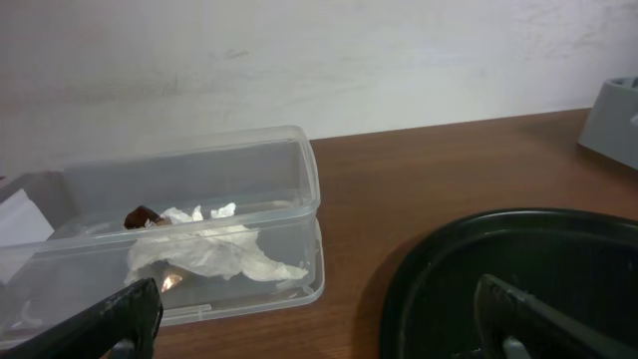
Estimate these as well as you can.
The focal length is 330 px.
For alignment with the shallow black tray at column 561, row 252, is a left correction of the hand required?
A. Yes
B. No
B
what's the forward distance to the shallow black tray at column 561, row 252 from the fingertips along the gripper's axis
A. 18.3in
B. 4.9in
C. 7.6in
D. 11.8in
C
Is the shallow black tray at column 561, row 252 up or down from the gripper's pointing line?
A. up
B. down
B
